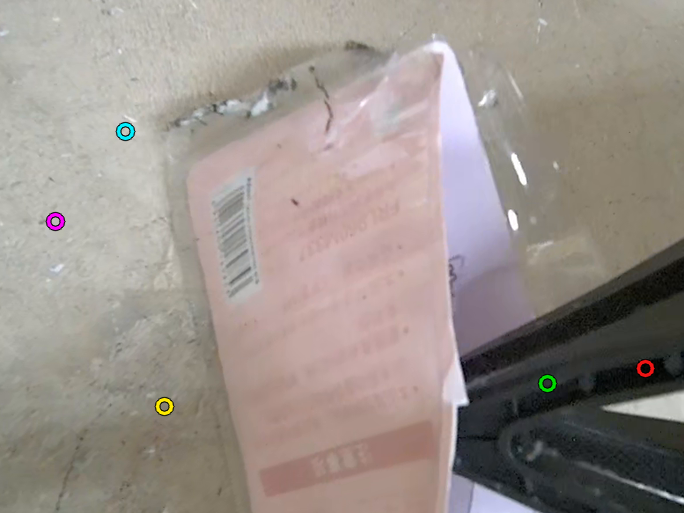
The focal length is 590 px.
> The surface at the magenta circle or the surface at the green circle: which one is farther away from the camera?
I think the surface at the magenta circle.
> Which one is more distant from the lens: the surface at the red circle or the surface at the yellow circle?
The surface at the yellow circle is further.
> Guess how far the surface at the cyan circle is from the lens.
I'd estimate 179 millimetres.
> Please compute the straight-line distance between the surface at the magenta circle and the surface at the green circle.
It's about 131 millimetres.
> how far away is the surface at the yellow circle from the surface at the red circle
Somewhere around 116 millimetres.
